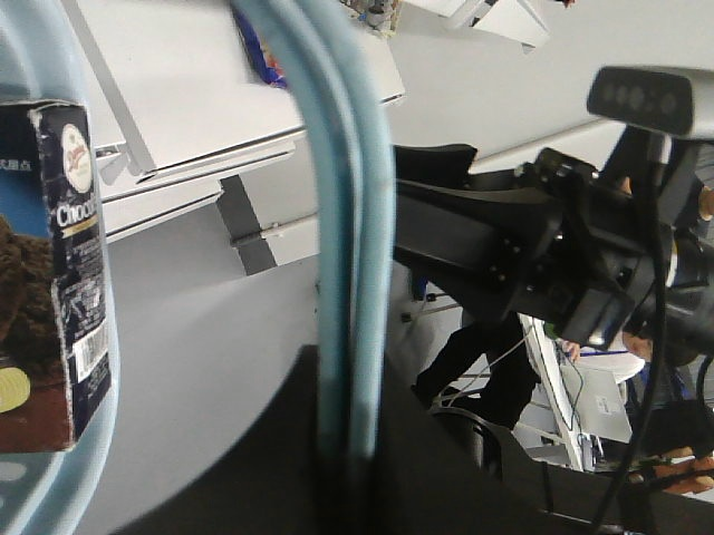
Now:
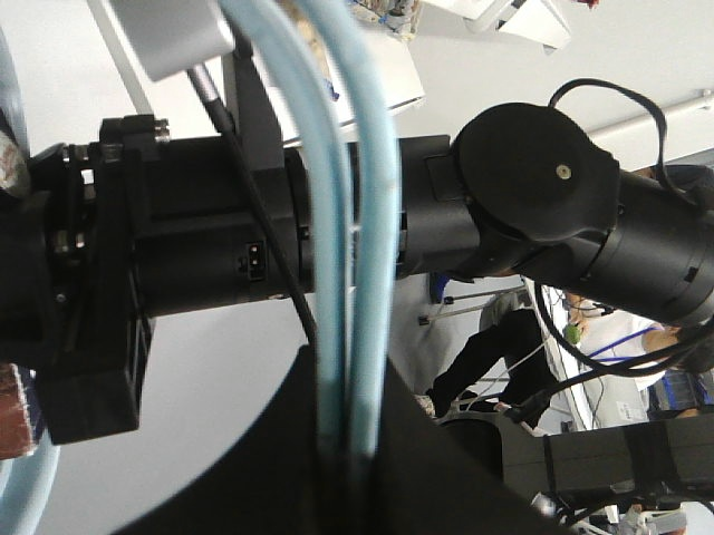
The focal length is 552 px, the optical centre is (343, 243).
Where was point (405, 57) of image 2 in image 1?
[386, 54]
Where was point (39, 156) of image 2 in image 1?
moved
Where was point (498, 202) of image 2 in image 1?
moved
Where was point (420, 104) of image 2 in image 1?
[400, 101]
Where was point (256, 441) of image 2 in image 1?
on the gripper
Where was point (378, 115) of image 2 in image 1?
moved
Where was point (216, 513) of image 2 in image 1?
on the gripper
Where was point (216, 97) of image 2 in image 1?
moved
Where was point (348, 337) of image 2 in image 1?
moved
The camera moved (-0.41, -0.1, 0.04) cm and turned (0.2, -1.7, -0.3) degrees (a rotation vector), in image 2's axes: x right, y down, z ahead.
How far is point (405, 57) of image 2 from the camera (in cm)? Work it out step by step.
In image 1: (386, 54)
Lens distortion: small
Without the rotation = (386, 54) rotated by (-0.2, 1.7, 0.3) degrees = (403, 56)
Shift in x = 403 - 405 = -2 px, too small to triangulate
Depth by eye ≈ 117.1 cm
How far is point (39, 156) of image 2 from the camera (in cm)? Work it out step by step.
In image 1: it moved, so can't triangulate
Depth by eye ≈ 20.1 cm
